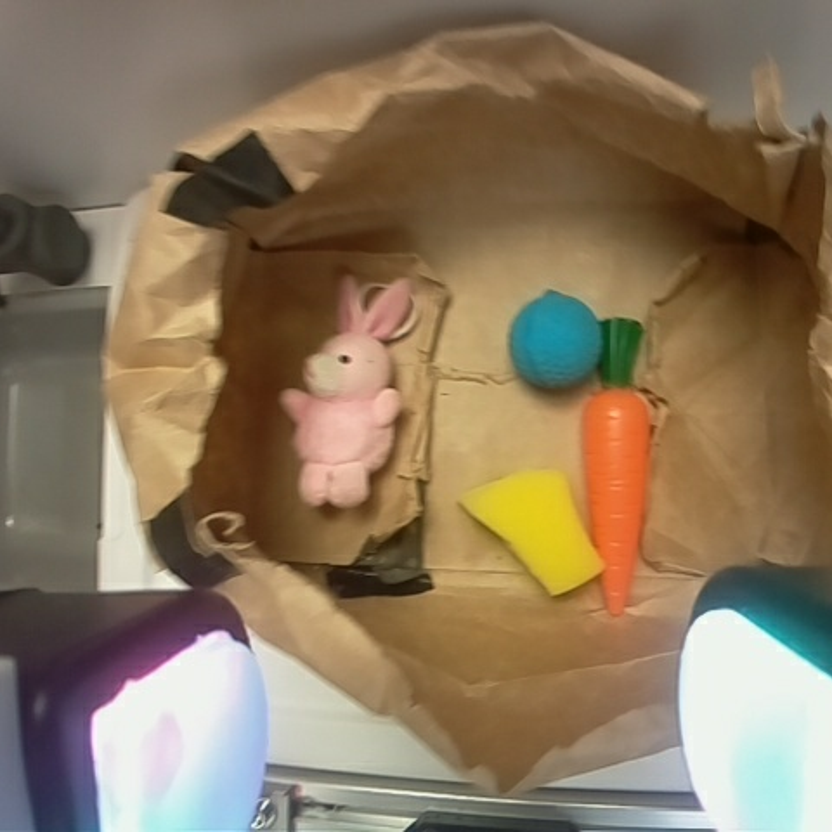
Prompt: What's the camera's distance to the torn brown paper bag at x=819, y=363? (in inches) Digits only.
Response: 6

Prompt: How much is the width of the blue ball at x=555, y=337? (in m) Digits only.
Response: 0.04

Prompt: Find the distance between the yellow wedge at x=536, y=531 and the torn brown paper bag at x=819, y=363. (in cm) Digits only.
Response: 12

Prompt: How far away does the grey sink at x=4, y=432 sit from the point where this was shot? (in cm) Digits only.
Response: 37

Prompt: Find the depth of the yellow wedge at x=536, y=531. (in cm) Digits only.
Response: 24

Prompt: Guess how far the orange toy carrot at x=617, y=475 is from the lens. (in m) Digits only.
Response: 0.24

